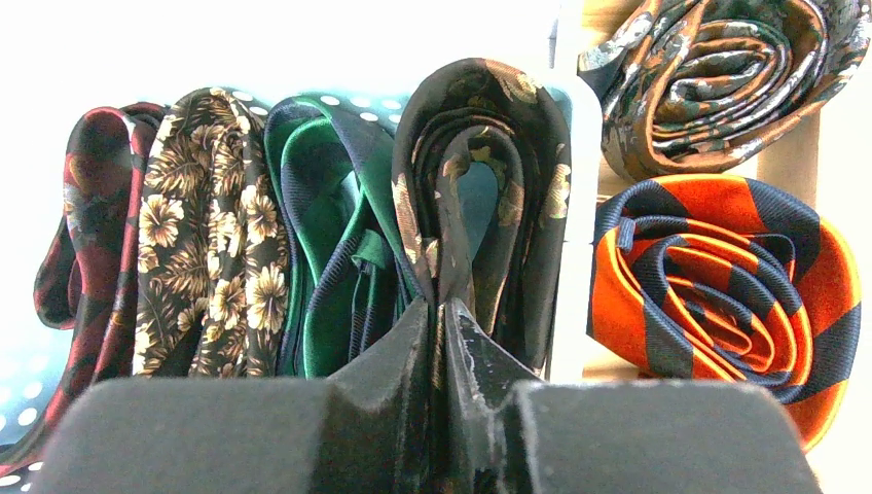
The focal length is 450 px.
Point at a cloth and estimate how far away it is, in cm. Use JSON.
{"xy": [213, 237], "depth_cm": 22.1}
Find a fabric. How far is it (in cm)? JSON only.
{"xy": [716, 71], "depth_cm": 21.0}
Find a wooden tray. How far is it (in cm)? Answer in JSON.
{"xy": [815, 164], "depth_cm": 19.1}
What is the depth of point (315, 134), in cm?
19.6
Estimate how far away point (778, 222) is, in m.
0.176
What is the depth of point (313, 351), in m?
0.184
